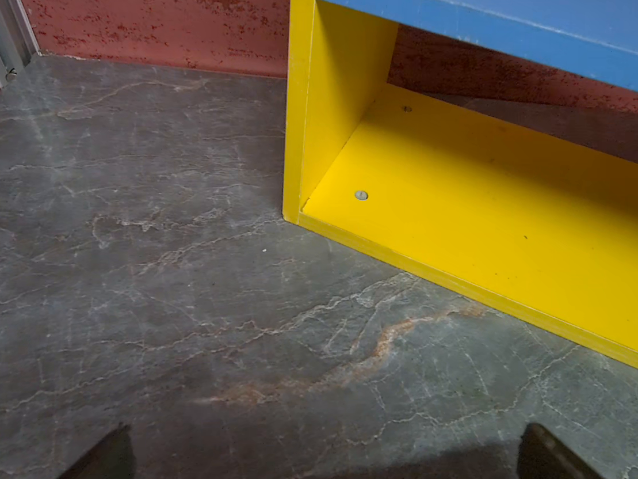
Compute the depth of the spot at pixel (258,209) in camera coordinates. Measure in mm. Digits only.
270

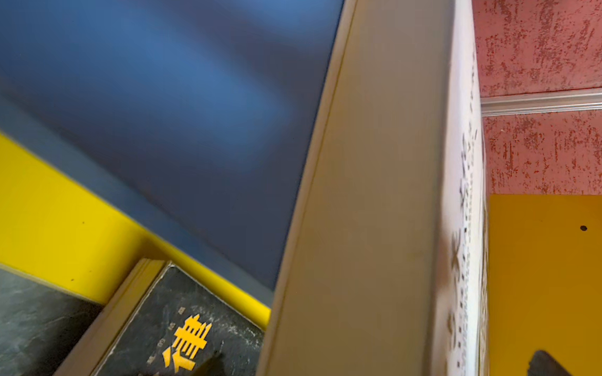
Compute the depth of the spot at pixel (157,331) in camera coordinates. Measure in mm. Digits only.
205

